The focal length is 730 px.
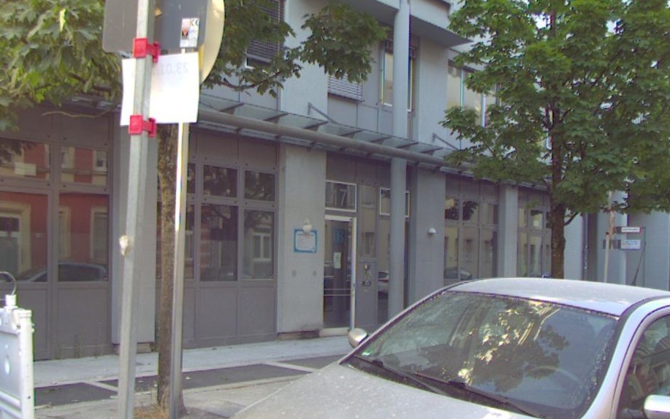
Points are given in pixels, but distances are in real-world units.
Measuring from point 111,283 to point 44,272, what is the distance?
3.52 feet

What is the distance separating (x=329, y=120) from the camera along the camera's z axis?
14.1 m

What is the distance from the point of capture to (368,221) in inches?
707

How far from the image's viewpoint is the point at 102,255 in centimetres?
1033

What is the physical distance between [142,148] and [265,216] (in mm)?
10969

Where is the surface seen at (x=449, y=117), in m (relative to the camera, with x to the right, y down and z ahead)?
(1.88, -1.46, 12.54)

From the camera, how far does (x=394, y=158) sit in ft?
47.7

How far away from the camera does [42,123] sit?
972cm

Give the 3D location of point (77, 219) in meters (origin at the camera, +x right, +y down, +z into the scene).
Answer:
(-6.58, 0.21, 18.07)

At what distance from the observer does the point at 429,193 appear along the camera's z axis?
53.6 ft

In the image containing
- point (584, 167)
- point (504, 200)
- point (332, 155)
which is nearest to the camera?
point (584, 167)

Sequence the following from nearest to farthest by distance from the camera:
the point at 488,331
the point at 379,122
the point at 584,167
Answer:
the point at 488,331, the point at 584,167, the point at 379,122

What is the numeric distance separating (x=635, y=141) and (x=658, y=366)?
27.8 ft

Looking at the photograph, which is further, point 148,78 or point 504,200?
point 504,200

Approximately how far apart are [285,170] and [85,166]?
5164 mm

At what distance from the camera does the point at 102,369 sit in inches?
347

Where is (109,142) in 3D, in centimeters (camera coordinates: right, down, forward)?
(-332, -95, 1049)

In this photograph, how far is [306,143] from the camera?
13.4 meters

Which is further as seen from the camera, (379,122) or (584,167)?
(379,122)

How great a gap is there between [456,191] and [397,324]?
1354 cm

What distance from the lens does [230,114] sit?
10.6 meters

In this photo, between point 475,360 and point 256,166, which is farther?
point 256,166

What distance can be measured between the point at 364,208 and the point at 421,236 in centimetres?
230
